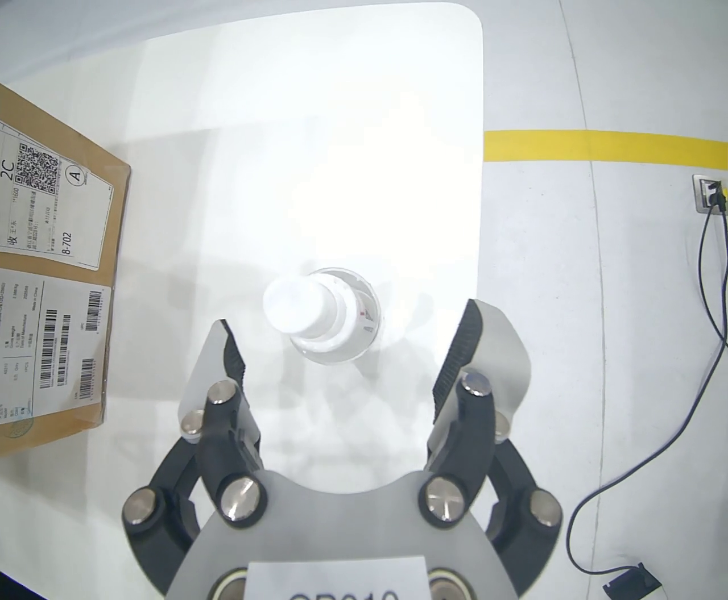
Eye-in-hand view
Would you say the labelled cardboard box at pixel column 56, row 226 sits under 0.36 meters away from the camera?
Yes
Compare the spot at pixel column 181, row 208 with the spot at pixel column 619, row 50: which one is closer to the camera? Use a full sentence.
Comparing the spot at pixel column 181, row 208 and the spot at pixel column 619, row 50, the smaller distance from the camera belongs to the spot at pixel column 181, row 208.
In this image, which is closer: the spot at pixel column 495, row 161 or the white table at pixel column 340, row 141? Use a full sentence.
Weighing the spot at pixel column 495, row 161 against the white table at pixel column 340, row 141 for camera distance, the nearer is the white table at pixel column 340, row 141.
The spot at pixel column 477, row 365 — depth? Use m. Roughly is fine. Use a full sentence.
The distance between the lens and the spot at pixel column 477, row 365 is 0.09 meters.
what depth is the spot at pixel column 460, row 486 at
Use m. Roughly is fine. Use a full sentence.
Seen from the camera, the spot at pixel column 460, row 486 lies at a depth of 0.06 meters.
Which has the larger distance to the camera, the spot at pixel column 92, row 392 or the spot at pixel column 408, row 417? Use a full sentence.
As for the spot at pixel column 92, row 392 and the spot at pixel column 408, row 417, the farther away is the spot at pixel column 92, row 392.
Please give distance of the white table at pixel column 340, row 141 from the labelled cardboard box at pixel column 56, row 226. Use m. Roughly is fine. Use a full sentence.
The actual distance between the white table at pixel column 340, row 141 and the labelled cardboard box at pixel column 56, row 226 is close to 0.21 meters.
